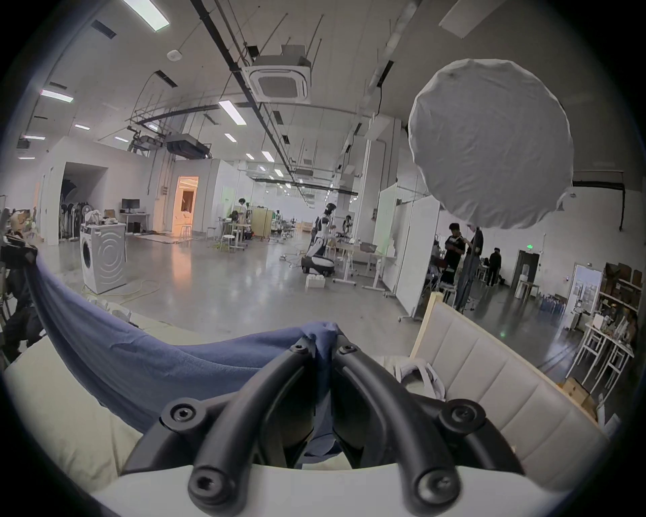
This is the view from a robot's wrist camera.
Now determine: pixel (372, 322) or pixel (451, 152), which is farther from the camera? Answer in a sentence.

Given pixel (372, 322) and pixel (451, 152), the farther one from the lens is pixel (372, 322).

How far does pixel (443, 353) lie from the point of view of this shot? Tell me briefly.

By my estimate, pixel (443, 353) is 0.68 m from the camera.

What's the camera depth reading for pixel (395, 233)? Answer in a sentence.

From where the picture was taken, pixel (395, 233) is about 3.81 m away.

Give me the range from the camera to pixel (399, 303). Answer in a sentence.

Relative to the camera, pixel (399, 303) sits at a depth of 3.20 m.

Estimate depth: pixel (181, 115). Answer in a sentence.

Seen from the camera, pixel (181, 115) lies at a depth of 4.13 m.

